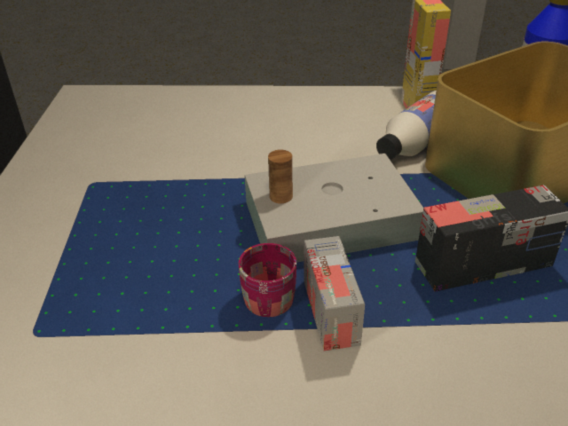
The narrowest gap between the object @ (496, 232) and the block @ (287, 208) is 0.031 m.
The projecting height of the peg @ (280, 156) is 0.053 m.
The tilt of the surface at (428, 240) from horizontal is 90 deg.
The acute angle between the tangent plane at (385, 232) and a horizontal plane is 90 deg.
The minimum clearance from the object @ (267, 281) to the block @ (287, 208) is 0.018 m.
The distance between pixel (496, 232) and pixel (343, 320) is 0.174 m.
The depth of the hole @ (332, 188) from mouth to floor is 0.004 m.
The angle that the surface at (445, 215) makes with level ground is 0 deg.
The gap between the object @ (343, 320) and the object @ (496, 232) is 0.086 m.
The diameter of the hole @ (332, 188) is 0.024 m.
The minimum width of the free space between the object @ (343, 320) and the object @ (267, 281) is 0.011 m.
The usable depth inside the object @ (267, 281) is 0.047 m.
